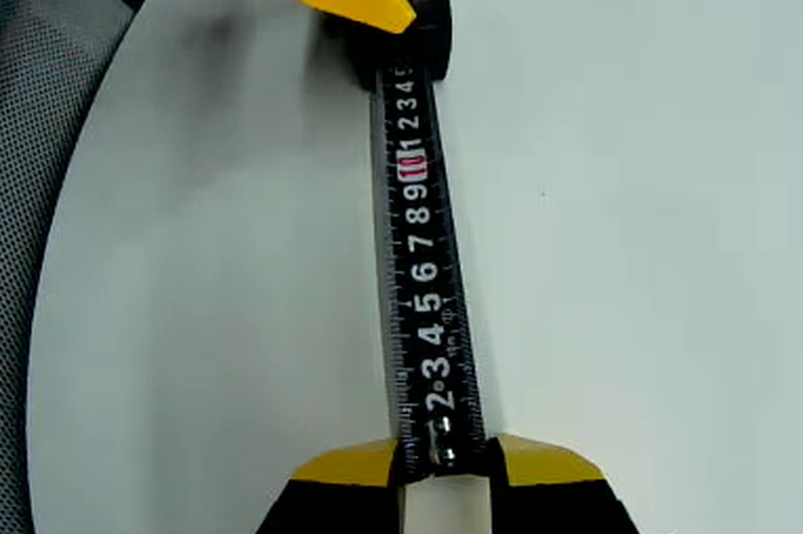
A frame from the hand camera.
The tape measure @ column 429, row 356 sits 4.9 inches from the camera.
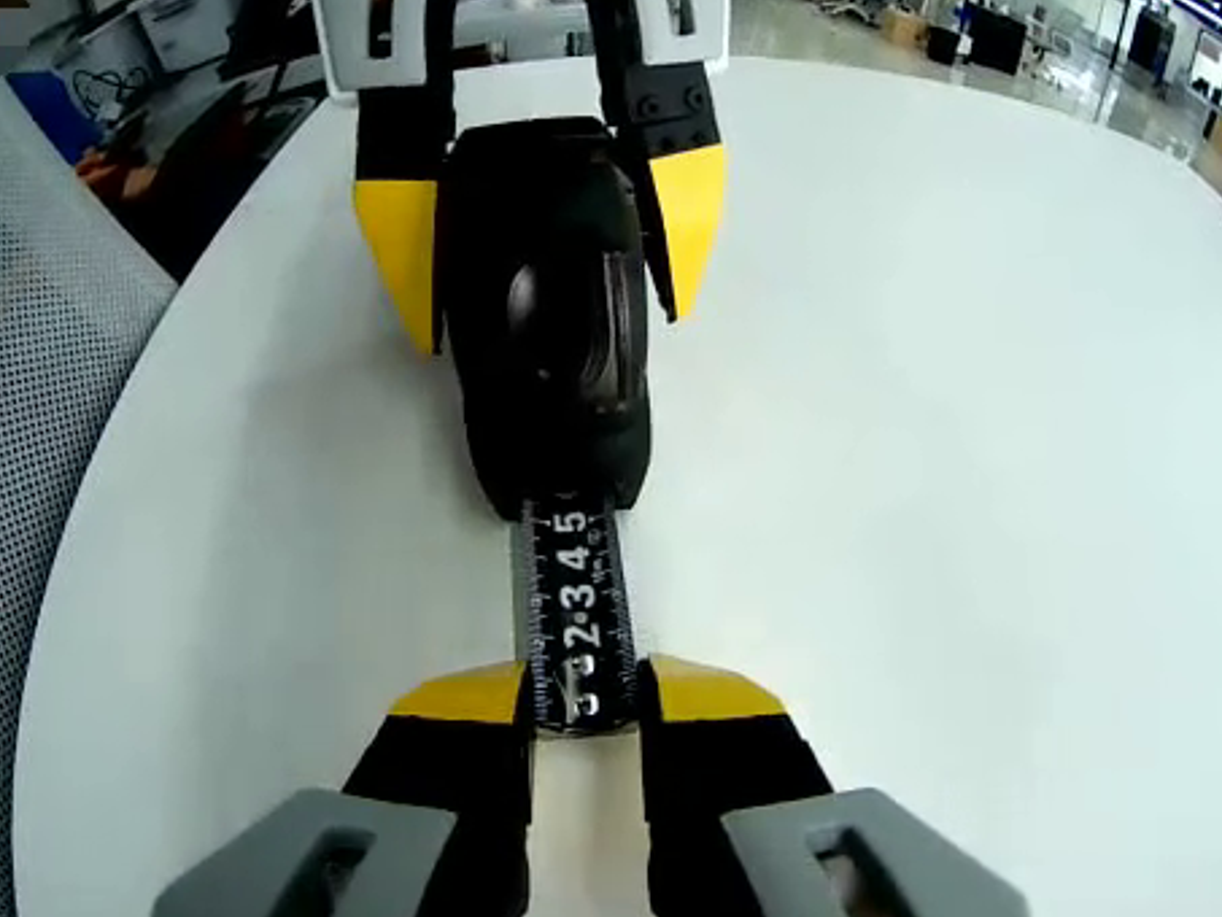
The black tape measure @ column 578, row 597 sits 5.0 inches from the camera.
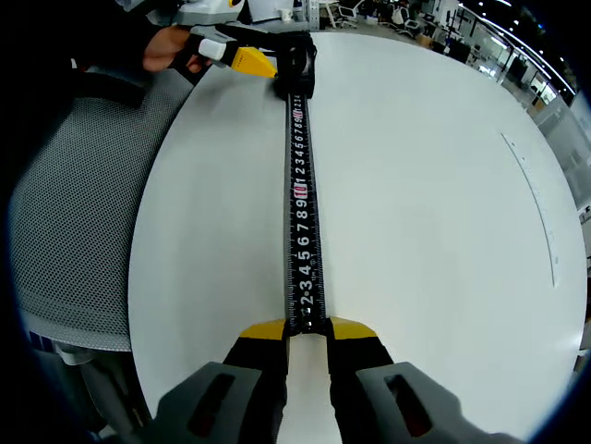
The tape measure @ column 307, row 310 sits 4.5 inches from the camera.
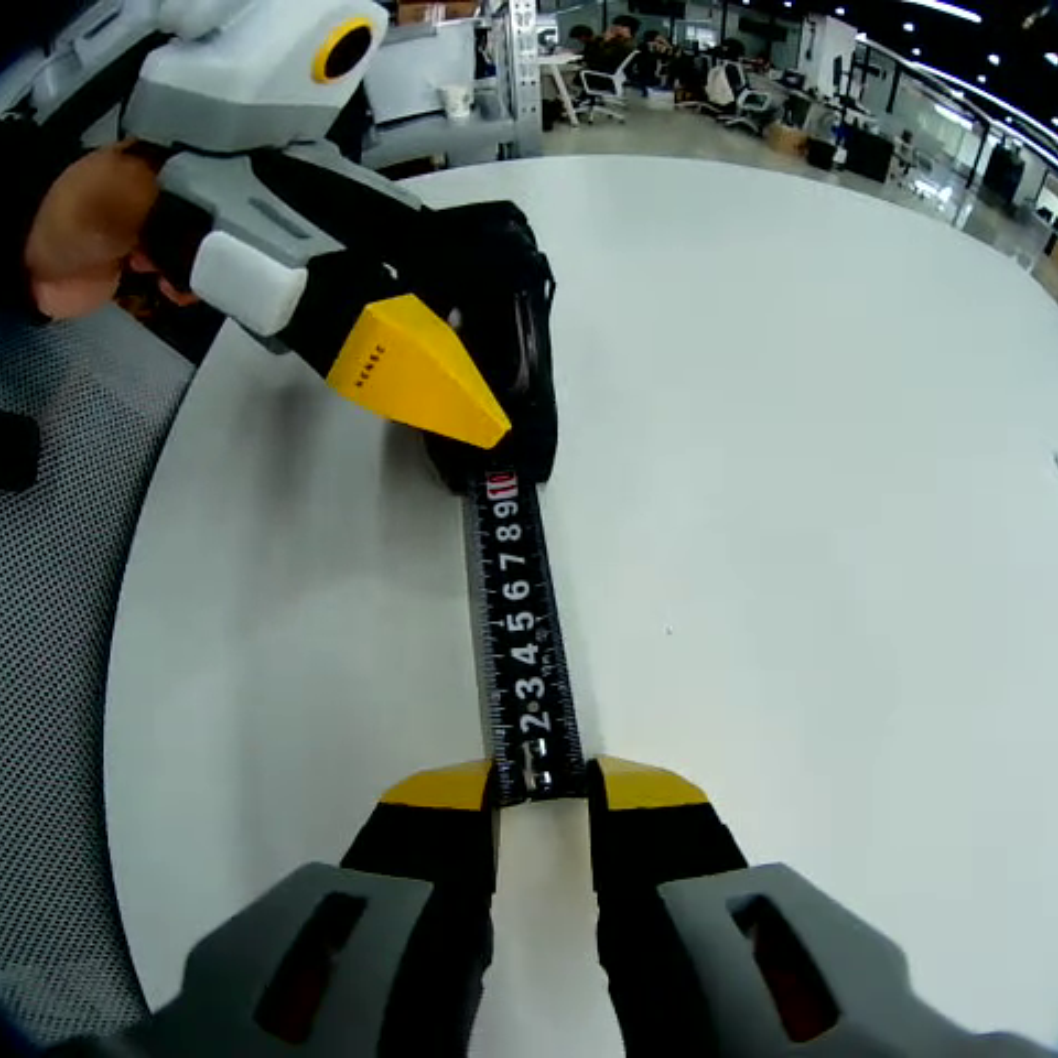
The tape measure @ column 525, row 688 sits 4.8 inches from the camera.
